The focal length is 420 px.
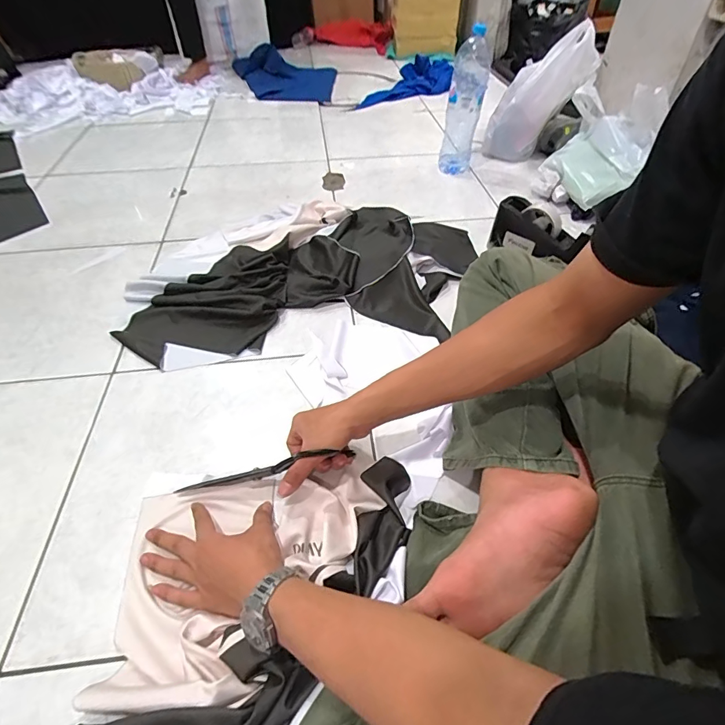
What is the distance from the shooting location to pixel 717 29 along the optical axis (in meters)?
0.767

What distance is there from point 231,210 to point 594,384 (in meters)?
0.893

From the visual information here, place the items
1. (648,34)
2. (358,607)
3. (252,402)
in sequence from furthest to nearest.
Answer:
(648,34) → (252,402) → (358,607)

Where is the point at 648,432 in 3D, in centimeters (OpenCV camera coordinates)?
(29.3, 7.2, 43.5)

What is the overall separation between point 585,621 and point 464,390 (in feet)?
0.735

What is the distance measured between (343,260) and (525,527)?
22.44 inches

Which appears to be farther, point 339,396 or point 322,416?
point 339,396

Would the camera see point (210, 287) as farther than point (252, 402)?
Yes

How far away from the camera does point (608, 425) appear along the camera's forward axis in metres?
0.457

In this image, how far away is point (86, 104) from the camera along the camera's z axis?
5.189ft

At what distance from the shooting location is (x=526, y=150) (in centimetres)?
118.9

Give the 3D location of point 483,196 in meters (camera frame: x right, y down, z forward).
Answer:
(0.308, -0.422, 1.079)

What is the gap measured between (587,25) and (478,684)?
1.316 metres

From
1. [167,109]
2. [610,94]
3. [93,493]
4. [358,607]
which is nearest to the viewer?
[358,607]

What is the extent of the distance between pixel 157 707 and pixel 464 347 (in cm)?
43.6

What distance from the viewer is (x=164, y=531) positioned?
1.616 ft

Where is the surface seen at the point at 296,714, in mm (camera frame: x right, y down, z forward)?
(-56, 296, 357)

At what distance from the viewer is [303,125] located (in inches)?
55.42

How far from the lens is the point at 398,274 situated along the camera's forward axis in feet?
2.594

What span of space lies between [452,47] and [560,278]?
6.597 feet

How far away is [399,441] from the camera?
591 millimetres

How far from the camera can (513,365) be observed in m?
0.439

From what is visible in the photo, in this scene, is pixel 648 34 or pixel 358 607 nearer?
pixel 358 607
